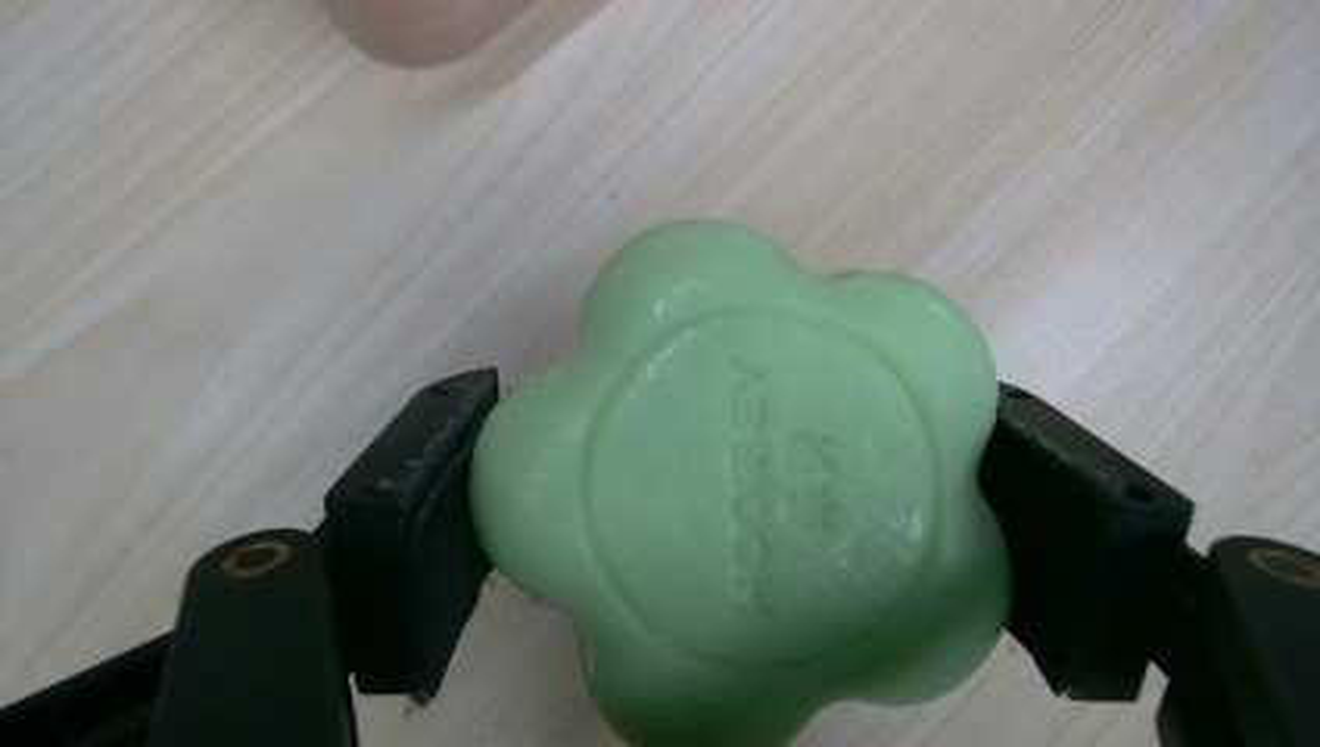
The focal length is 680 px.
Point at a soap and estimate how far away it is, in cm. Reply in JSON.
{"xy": [726, 499], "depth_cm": 7.1}
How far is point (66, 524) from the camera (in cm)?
13.5
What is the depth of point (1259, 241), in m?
0.145
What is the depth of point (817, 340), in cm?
7.2
